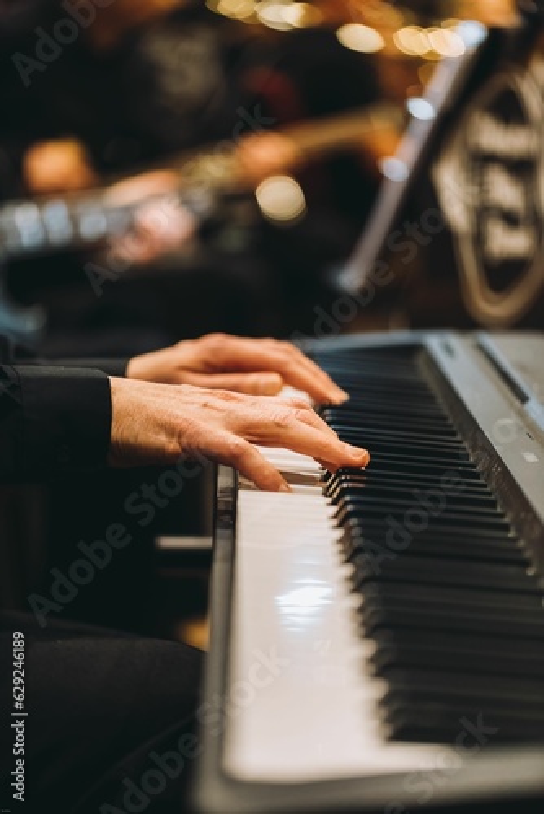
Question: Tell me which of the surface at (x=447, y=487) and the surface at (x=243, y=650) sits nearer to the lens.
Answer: Looking at the surface at (x=447, y=487) and the surface at (x=243, y=650), the camera sits closer to the surface at (x=243, y=650).

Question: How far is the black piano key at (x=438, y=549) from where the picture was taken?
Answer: Looking through the camera, the black piano key at (x=438, y=549) is about 78.9 centimeters away.

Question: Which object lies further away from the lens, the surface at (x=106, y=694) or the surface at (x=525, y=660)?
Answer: Ranking the surface at (x=106, y=694) and the surface at (x=525, y=660) by depth, the farther comes out as the surface at (x=106, y=694).

